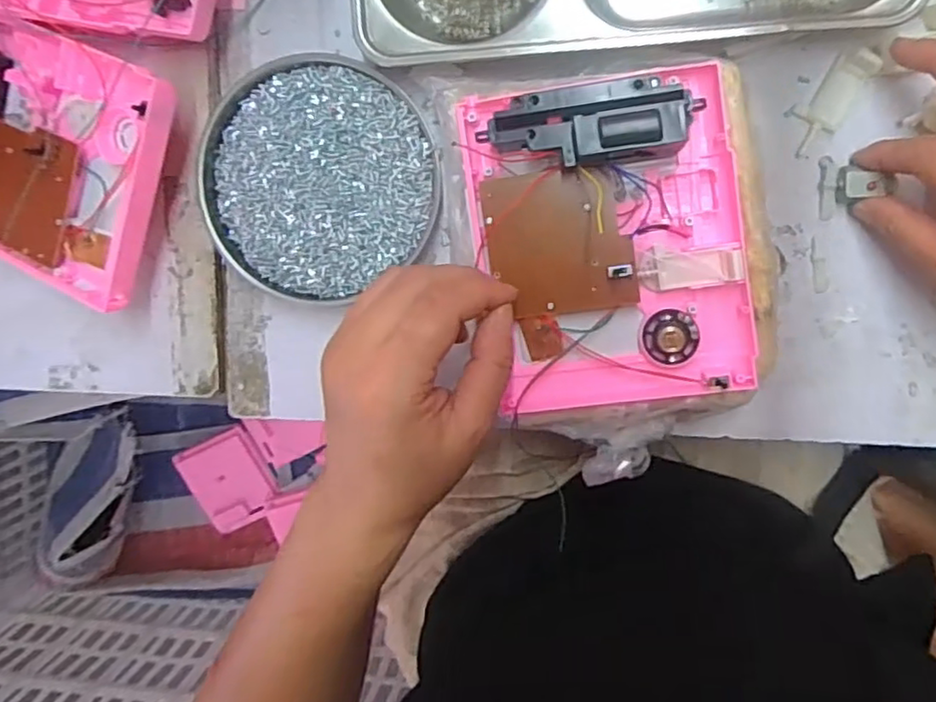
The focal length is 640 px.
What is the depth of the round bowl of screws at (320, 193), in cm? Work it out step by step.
Edge pixels: (320, 54), (320, 304)
Real span ≈ 14.1 cm
Span in pixels = 304 - 54 = 250 px
Depth = focal length × real span / span in pixels = 640 × 14.1 / 250 = 36.1 cm
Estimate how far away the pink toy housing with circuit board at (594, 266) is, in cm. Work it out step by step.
Edge pixels: (594, 78), (648, 418)
Real span ≈ 16.8 cm
Span in pixels = √((648 - 594)² + (418 - 78)²) = 344 px
Depth = focal length × real span / span in pixels = 640 × 16.8 / 344 = 31.3 cm
